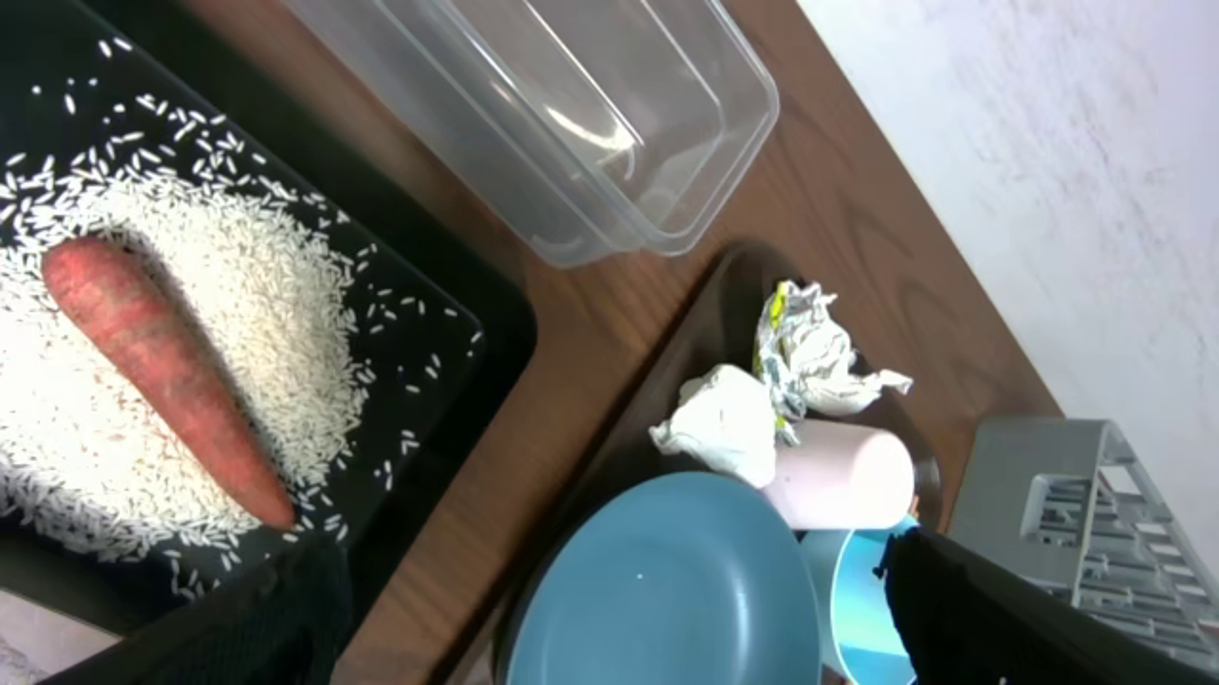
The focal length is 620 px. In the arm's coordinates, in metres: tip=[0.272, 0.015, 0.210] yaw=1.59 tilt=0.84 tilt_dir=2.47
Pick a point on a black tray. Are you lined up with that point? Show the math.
Black tray: at (48, 46)
Spot straight below the gripper: (326, 479)
Error right in the image: about -0.111 m
Error up in the image: about 0.165 m
Image right, in the arm's axes = (cos(yaw), sin(yaw)) = (cos(1.59), sin(1.59)) = (-0.019, 1.000)
Image up, in the arm's axes = (-sin(yaw), cos(yaw)) = (-1.000, -0.019)
Move = error right * image right + error up * image up = -0.111 * (-0.019, 1.000) + 0.165 * (-1.000, -0.019) = (-0.163, -0.114) m
Goal = tip + move = (0.272, 0.015) + (-0.163, -0.114) = (0.109, -0.099) m
Length of the move = sqrt((-0.163)^2 + (-0.114)^2) = 0.199 m
Lined up (within 0.02 m)? 0.199 >= 0.02, so no
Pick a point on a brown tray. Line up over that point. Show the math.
Brown tray: at (713, 335)
Spot straight below the gripper: (326, 479)
Error right in the image: about 0.227 m
Error up in the image: about 0.087 m
Image right, in the arm's axes = (cos(yaw), sin(yaw)) = (cos(1.59), sin(1.59)) = (-0.019, 1.000)
Image up, in the arm's axes = (-sin(yaw), cos(yaw)) = (-1.000, -0.019)
Move = error right * image right + error up * image up = 0.227 * (-0.019, 1.000) + 0.087 * (-1.000, -0.019) = (-0.091, 0.225) m
Goal = tip + move = (0.272, 0.015) + (-0.091, 0.225) = (0.181, 0.240) m
Length of the move = sqrt((-0.091)^2 + 0.225^2) = 0.243 m
Lined up to begin with (within 0.02 m)? 0.243 >= 0.02, so no
